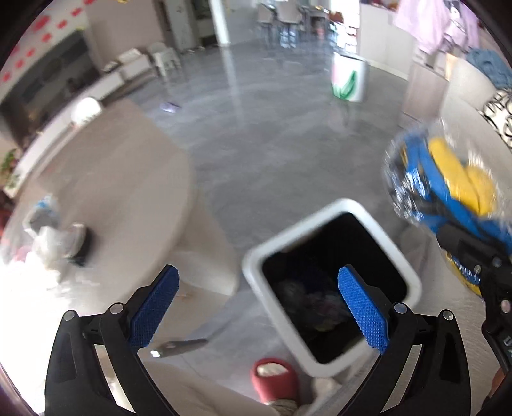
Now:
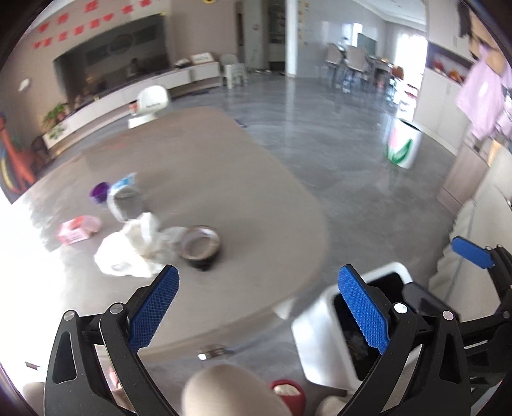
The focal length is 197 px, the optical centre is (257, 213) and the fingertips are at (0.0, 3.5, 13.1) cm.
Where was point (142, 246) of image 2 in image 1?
[44, 258]
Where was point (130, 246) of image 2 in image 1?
[37, 261]
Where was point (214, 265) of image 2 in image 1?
[88, 257]
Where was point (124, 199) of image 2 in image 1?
[35, 221]
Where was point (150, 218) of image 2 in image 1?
[48, 231]
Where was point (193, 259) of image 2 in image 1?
[67, 257]
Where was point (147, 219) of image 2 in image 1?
[45, 233]
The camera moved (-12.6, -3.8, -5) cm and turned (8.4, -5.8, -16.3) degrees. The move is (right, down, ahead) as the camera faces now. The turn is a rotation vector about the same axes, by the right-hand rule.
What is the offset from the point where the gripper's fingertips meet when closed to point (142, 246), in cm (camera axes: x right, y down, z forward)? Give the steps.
Match in image 1: (44, 258)
Lens distortion: too large to triangulate
Depth by eye ≈ 20.0 cm
Right of the camera ≈ -13.4 cm
Down from the camera ≈ 3.8 cm
From the fingertips = (right, down, depth) − fingertips = (-13.4, 3.8, 20.0) − (0.0, 3.5, 13.1) = (-13.4, 0.3, 6.9) cm
Is that point where the fingertips would close? no
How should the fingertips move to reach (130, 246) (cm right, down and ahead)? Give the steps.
Match in image 1: (37, 261)
Lens distortion: too large to triangulate
Depth by eye ≈ 19.3 cm
Right of the camera ≈ -14.7 cm
Down from the camera ≈ 3.8 cm
From the fingertips = (right, down, depth) − fingertips = (-14.7, 3.8, 19.3) − (0.0, 3.5, 13.1) = (-14.7, 0.3, 6.2) cm
Is that point where the fingertips would close? no
